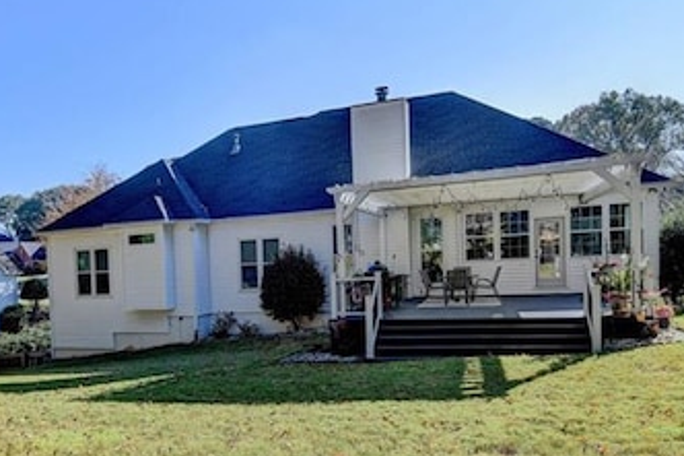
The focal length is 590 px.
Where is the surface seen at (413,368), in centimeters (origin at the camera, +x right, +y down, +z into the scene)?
(100, 216, 953)

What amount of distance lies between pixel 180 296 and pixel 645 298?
10765 millimetres

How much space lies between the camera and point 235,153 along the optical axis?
745 inches

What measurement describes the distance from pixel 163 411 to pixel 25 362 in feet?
47.7

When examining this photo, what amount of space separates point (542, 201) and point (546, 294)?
231 centimetres

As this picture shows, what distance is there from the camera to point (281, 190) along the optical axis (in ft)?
55.2

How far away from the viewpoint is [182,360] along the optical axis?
12.4m

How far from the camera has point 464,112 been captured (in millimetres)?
18115

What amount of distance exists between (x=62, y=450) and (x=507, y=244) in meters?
13.2

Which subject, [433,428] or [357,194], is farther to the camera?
[357,194]

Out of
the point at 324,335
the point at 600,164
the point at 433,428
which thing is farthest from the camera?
the point at 324,335

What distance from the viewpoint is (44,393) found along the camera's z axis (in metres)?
8.68

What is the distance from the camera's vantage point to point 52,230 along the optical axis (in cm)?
1641

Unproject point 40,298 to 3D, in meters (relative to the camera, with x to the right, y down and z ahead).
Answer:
(-20.21, 4.73, 36.74)

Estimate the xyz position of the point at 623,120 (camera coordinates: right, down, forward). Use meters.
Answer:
(18.28, -7.23, 43.69)

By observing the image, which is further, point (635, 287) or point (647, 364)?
point (635, 287)

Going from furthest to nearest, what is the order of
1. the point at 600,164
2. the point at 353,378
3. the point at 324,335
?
the point at 324,335 → the point at 600,164 → the point at 353,378

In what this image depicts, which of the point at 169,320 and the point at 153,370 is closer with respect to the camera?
the point at 153,370

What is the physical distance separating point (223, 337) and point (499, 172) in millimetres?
8868

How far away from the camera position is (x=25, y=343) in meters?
23.5

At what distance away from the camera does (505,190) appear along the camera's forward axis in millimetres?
14600

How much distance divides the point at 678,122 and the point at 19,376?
42.8 m

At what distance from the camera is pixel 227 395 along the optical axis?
793 centimetres
